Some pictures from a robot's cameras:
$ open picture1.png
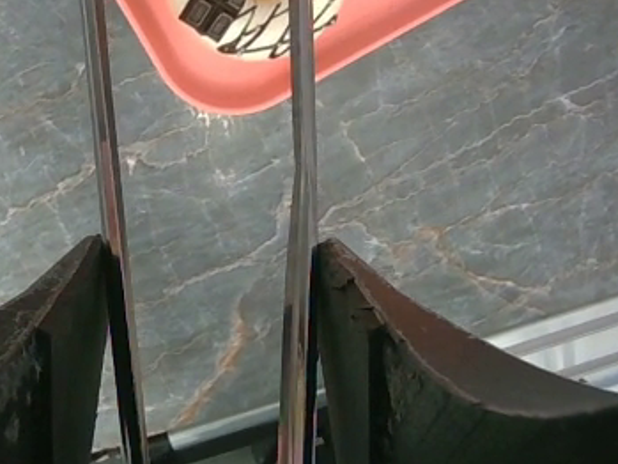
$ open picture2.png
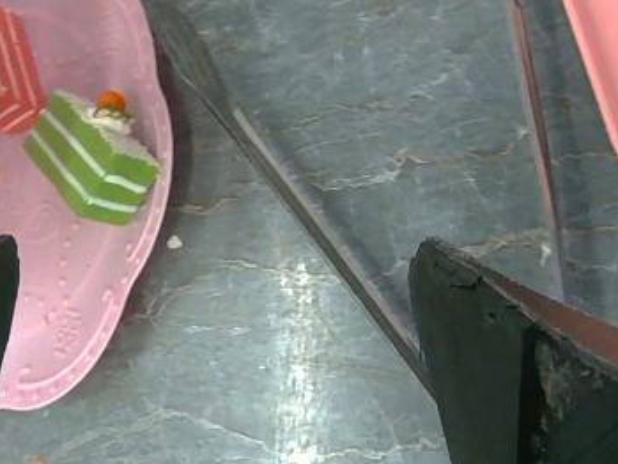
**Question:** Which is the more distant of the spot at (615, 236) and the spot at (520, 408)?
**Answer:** spot at (615, 236)

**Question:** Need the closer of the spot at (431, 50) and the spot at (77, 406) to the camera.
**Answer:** spot at (431, 50)

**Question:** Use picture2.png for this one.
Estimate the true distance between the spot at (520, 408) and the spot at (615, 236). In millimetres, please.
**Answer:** 175

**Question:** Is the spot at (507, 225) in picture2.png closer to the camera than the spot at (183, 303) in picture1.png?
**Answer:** Yes.

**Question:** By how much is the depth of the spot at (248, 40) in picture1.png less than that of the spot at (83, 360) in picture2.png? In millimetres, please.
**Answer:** 73

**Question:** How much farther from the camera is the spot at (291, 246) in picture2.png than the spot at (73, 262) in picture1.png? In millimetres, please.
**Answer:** 177

